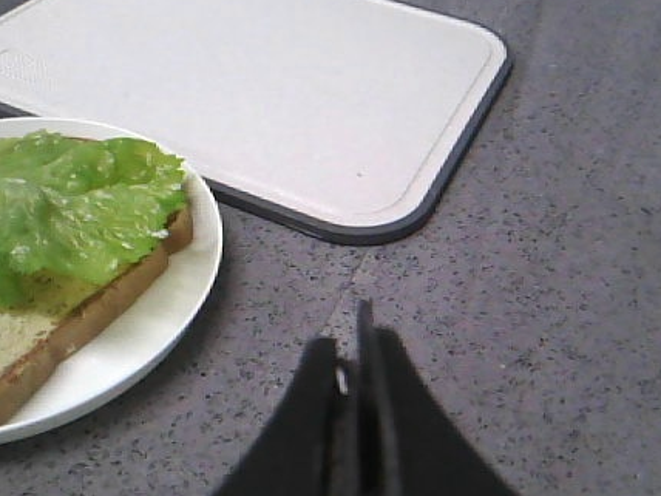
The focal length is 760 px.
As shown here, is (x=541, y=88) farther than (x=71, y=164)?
Yes

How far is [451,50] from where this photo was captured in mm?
498

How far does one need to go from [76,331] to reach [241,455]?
0.08 m

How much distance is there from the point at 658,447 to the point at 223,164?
237 millimetres

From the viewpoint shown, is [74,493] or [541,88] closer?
[74,493]

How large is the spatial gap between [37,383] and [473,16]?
0.40 m

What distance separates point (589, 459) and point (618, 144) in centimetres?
21.8

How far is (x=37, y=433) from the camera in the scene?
27.4cm

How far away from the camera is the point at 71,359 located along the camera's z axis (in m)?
0.30

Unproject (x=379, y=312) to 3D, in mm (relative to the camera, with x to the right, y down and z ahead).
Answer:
(22, 29, 340)

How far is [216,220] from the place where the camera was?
342 mm

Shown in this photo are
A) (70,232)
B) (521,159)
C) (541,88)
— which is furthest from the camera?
(541,88)

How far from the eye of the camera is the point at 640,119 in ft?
1.53

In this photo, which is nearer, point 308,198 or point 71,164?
point 71,164

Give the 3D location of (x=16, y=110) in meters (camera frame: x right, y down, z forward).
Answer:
(-0.172, -0.075, 0.416)

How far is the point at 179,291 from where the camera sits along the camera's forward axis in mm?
326

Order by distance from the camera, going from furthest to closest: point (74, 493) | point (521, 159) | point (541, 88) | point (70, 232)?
point (541, 88) → point (521, 159) → point (70, 232) → point (74, 493)

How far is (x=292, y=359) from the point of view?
0.32 m

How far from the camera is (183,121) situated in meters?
0.42

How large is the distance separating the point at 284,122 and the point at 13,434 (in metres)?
0.22

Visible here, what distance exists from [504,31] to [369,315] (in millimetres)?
297

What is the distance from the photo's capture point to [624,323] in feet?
1.14

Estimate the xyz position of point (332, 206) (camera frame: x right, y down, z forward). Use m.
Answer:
(0.001, -0.021, 0.377)
